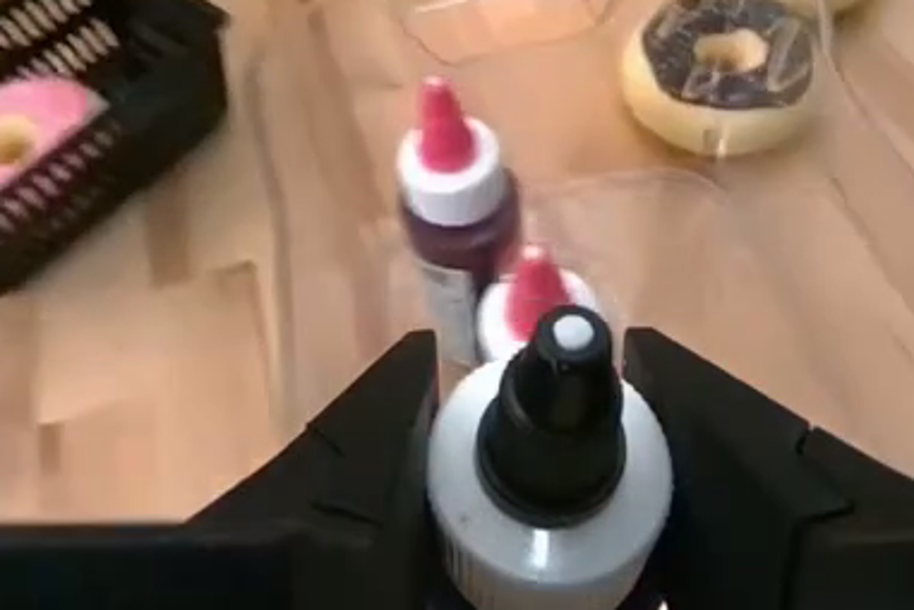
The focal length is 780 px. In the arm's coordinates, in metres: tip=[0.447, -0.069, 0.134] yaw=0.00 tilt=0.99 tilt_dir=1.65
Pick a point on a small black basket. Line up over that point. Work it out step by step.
Small black basket: at (101, 25)
Where the gripper would land: (563, 587)
Offset right in the picture ≈ -0.209 m
Offset up in the picture ≈ 0.258 m
Picture right, in the arm's axes = (cos(yaw), sin(yaw)) = (cos(0.00), sin(0.00)) = (1.000, 0.000)
Picture up, in the arm's axes = (-sin(yaw), cos(yaw)) = (0.000, 1.000)
Move = offset right × picture right + offset up × picture up = -0.209 × (1.000, 0.000) + 0.258 × (0.000, 1.000) = (-0.209, 0.258) m
Target = tip + move = (0.447, -0.069) + (-0.209, 0.258) = (0.238, 0.189) m
Distance to move = √((-0.209)² + 0.258²) = 0.332 m
Already lined up (within 0.02 m)? 0.332 ≥ 0.02, so no
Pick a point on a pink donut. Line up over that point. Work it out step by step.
Pink donut: at (10, 123)
Where the gripper would land: (563, 587)
Offset right in the picture ≈ -0.224 m
Offset up in the picture ≈ 0.184 m
Picture right, in the arm's axes = (cos(yaw), sin(yaw)) = (cos(0.00), sin(0.00)) = (1.000, 0.000)
Picture up, in the arm's axes = (-sin(yaw), cos(yaw)) = (0.000, 1.000)
Move = offset right × picture right + offset up × picture up = -0.224 × (1.000, 0.000) + 0.184 × (0.000, 1.000) = (-0.224, 0.184) m
Target = tip + move = (0.447, -0.069) + (-0.224, 0.184) = (0.223, 0.115) m
Distance to move = √((-0.224)² + 0.184²) = 0.290 m
Already lined up (within 0.02 m)? 0.290 ≥ 0.02, so no
